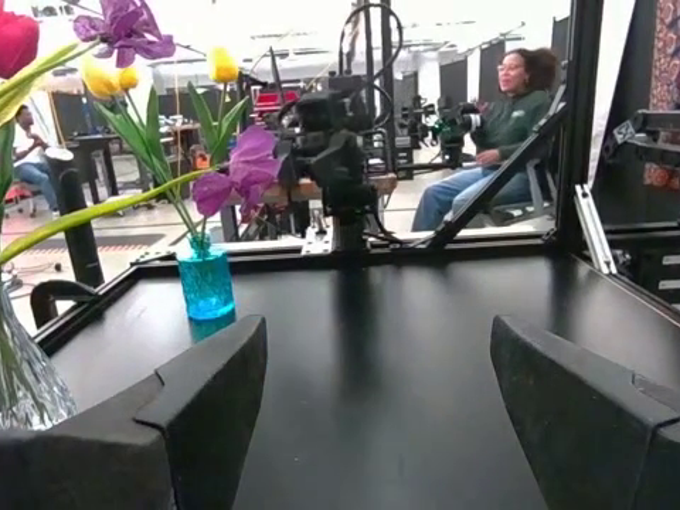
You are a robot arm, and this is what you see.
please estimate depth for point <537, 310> 56.0 cm
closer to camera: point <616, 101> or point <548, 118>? point <548, 118>
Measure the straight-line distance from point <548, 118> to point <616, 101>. 310.9 cm
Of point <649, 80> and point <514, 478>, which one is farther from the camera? point <649, 80>
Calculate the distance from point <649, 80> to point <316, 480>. 347.5 cm
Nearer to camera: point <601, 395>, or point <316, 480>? point <601, 395>
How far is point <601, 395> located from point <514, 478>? 29.7 cm
